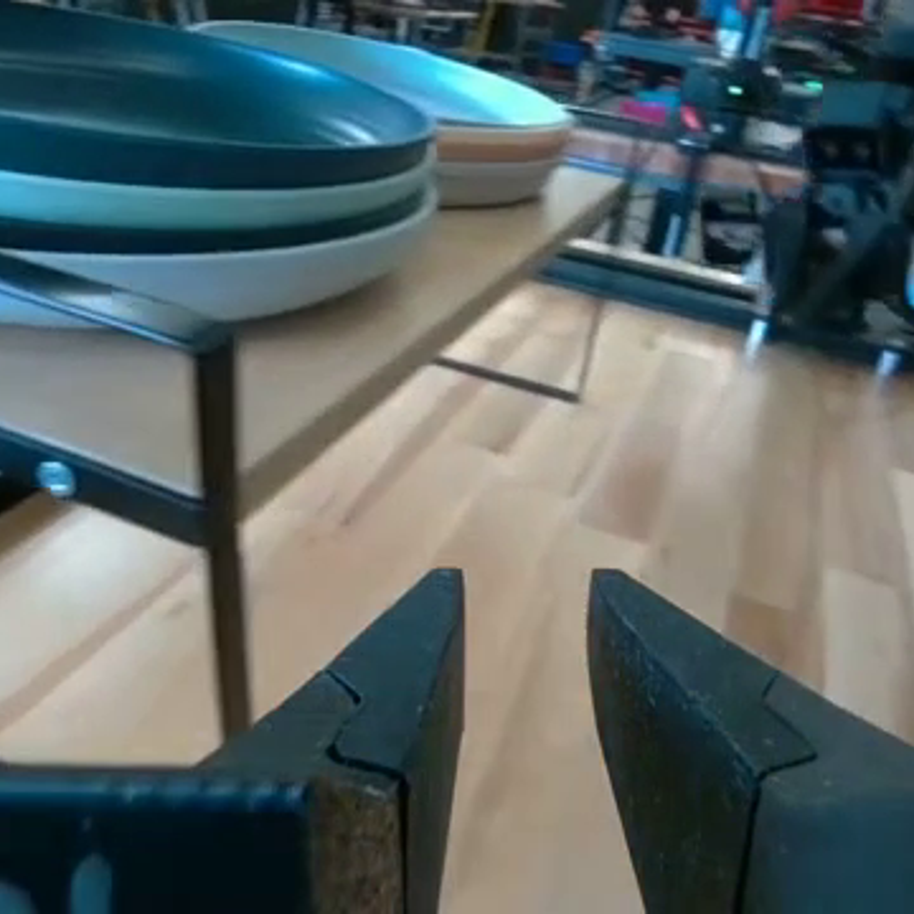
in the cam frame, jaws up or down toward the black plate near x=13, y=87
Head up to aim at the black plate near x=13, y=87.

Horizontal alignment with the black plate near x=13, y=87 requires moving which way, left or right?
Left, no doubt.

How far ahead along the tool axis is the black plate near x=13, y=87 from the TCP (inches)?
8.2 in or so.

